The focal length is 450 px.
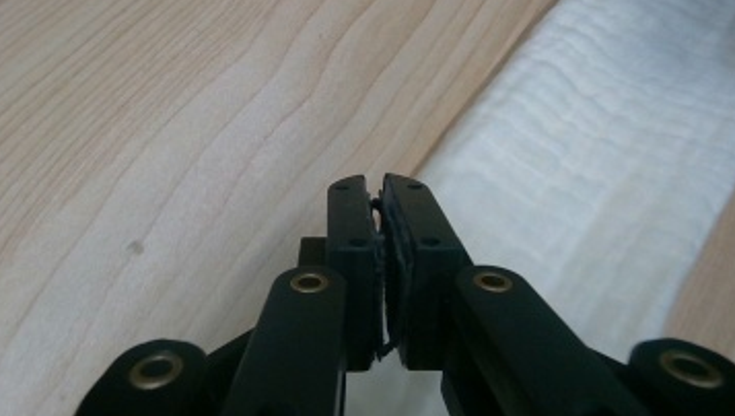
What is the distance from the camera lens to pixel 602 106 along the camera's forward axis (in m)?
0.160

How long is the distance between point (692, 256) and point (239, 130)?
5.73 inches

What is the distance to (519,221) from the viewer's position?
0.139 m

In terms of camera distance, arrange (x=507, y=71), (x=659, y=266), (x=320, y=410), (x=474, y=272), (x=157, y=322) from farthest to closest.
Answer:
(x=507, y=71), (x=659, y=266), (x=157, y=322), (x=474, y=272), (x=320, y=410)

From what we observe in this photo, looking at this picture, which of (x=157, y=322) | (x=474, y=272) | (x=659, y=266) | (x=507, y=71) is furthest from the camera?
(x=507, y=71)

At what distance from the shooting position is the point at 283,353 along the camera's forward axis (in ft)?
0.195

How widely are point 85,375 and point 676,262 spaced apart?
0.563 ft

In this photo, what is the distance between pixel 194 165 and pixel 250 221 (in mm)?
25

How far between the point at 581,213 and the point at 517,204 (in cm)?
2.0

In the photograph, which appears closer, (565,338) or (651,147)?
(565,338)

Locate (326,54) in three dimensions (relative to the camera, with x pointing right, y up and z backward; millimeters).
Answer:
(-14, 52, -154)

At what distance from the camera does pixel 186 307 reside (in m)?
0.118

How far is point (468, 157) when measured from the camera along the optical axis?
5.73 inches

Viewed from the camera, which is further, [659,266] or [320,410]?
[659,266]

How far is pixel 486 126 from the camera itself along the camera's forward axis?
0.151 metres

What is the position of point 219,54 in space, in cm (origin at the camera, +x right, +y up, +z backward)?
(-5.0, 5.1, -14.9)

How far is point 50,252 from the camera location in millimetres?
118

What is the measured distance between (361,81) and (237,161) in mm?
50

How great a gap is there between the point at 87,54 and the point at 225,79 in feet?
0.152

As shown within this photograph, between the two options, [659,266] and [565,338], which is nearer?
[565,338]

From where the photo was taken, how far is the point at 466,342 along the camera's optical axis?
0.234ft

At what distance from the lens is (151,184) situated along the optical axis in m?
0.129

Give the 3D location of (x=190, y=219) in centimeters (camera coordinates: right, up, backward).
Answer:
(-5.1, -0.3, -12.7)
